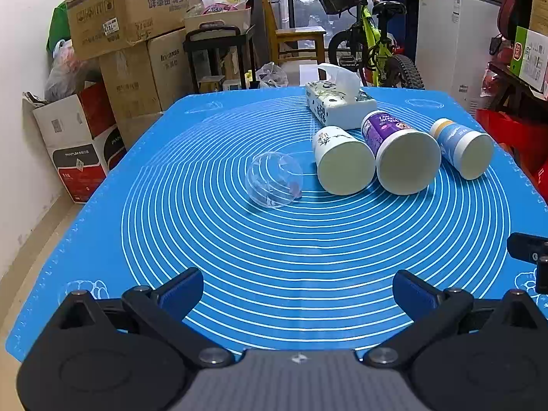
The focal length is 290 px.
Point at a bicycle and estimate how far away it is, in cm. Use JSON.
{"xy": [367, 37], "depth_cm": 121.5}
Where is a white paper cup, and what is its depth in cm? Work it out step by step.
Pixel: (345, 161)
Opposite edges: (316, 164), (372, 154)
Span in pixels = √((372 - 316)² + (164 - 154)²) = 57 px
Real span ≈ 6.4 cm
Depth = focal length · real span / span in pixels = 290 · 6.4 / 57 = 32.6 cm
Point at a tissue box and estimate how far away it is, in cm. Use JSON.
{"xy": [334, 107], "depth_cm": 42.7}
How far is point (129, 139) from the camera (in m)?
0.909
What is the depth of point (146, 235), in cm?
29.5
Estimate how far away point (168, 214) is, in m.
0.322
